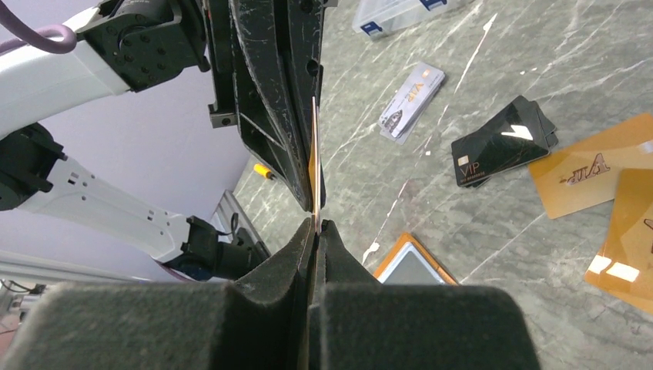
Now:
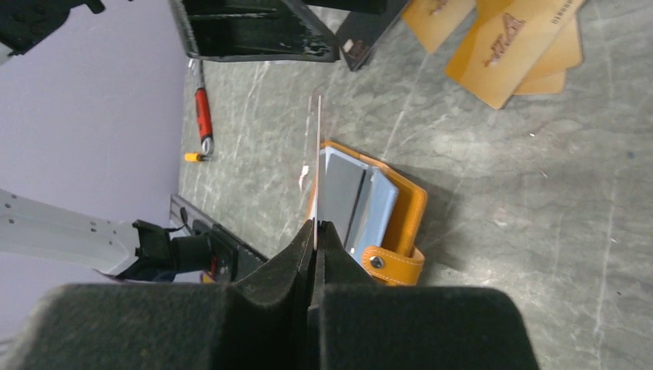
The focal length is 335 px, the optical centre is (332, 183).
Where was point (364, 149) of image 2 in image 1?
[444, 262]
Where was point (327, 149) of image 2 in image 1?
[407, 245]
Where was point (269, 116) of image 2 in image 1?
[355, 176]
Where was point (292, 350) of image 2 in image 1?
on the gripper
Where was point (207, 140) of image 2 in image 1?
hidden
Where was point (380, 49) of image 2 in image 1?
[494, 181]
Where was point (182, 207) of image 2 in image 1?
[235, 212]
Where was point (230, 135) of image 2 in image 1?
hidden
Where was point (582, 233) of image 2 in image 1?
out of view
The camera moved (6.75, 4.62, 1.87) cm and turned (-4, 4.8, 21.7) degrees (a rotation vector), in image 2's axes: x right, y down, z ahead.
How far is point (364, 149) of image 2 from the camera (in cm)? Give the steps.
Same point in image 1: (444, 262)
Lens distortion: small
Without the rotation = (444, 262) rotated by (4, -4.8, -21.7) degrees = (429, 197)
Parallax in x = 429 - 364 = 65 px
Pixels from centre = 429 - 332 = 97 px
Depth = (focal length * move right - pixels from centre * move ahead) / parallax = (335 * 6.75 - 97 * 1.87) / 65 = (2261.25 - 181.39) / 65 = 2079.86 / 65 = 32.0 cm
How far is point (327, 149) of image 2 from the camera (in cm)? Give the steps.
Same point in image 1: (407, 245)
Lens distortion: small
Without the rotation = (407, 245) rotated by (4, -4.8, -21.7) degrees = (391, 195)
Parallax in x = 391 - 327 = 64 px
Pixels from centre = 391 - 332 = 59 px
Depth = (focal length * move right - pixels from centre * move ahead) / parallax = (335 * 6.75 - 59 * 1.87) / 64 = (2261.25 - 110.33) / 64 = 2150.92 / 64 = 33.6 cm
